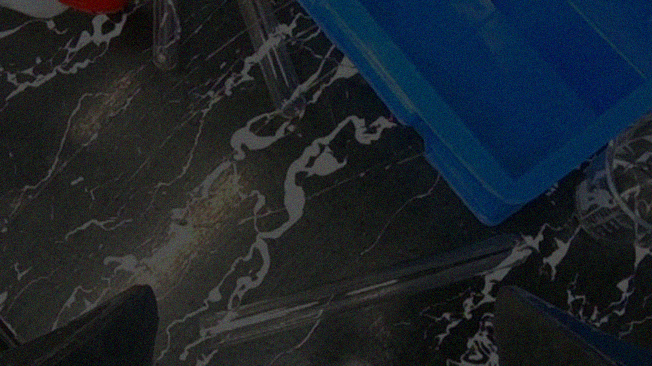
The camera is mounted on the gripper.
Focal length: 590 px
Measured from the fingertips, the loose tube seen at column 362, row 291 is 6.8 inches away.
